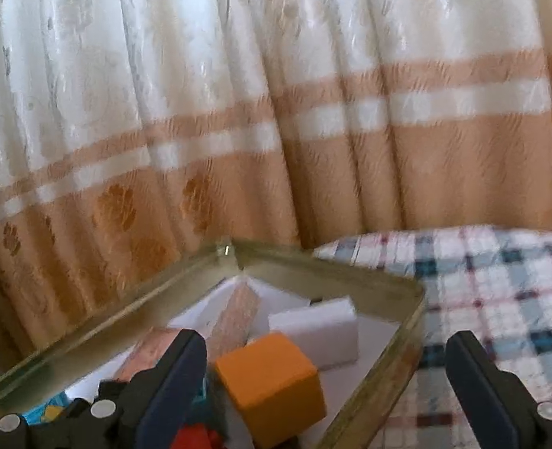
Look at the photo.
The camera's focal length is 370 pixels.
### depth check: the orange cube seen at (273, 385) beyond the point at (263, 92)?
no

### depth check: the white block seen at (318, 332) beyond the pleated cream-and-tan curtain seen at (320, 66)?
no

### depth check: the point at (178, 97) beyond the point at (473, 448)?
yes

### depth check: the point at (354, 332) beyond the point at (196, 214)?
no

### Find the depth of the point at (251, 217). Give it in centimeters.
51.4

